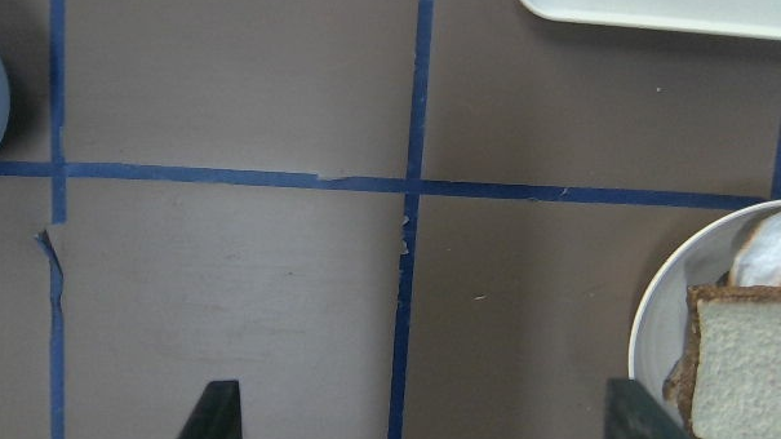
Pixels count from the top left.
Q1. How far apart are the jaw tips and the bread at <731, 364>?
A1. roughly 32.2 centimetres

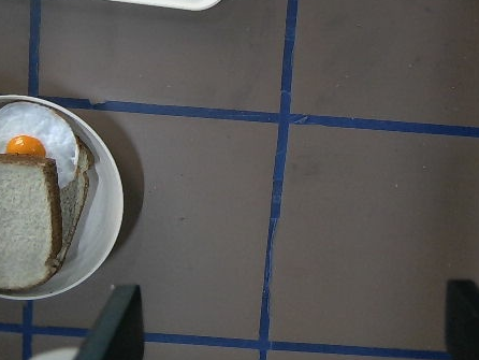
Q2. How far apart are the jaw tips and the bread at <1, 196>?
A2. roughly 38.6 centimetres

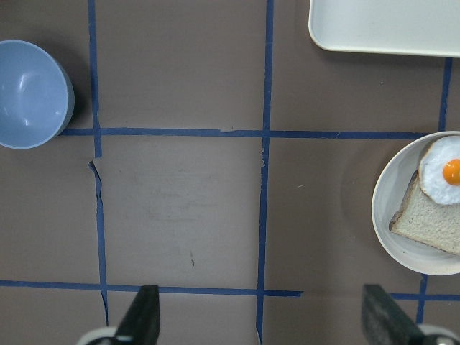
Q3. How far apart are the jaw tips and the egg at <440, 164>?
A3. roughly 38.9 centimetres

